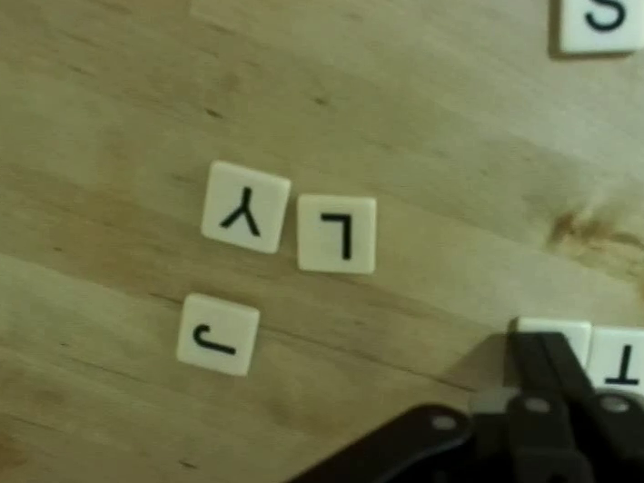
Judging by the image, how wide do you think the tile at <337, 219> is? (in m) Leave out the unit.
0.019
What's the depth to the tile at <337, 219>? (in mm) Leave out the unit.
160
